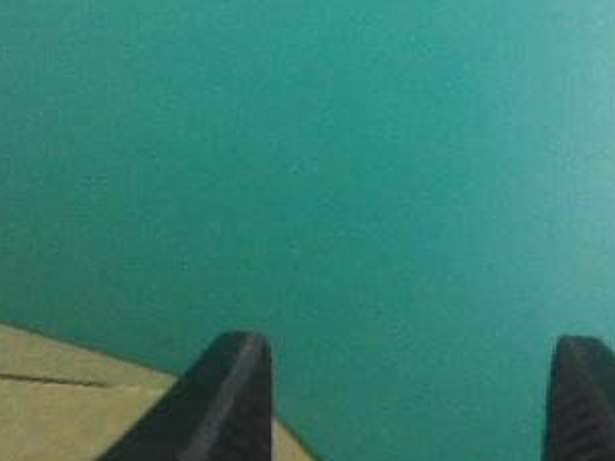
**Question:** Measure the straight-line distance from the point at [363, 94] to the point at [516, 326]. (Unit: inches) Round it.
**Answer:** Approx. 3 in

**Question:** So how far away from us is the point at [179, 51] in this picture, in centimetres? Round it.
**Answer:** Approx. 31 cm

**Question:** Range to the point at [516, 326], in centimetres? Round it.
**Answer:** Approx. 25 cm

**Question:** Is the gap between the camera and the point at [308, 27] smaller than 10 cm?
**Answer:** Nope

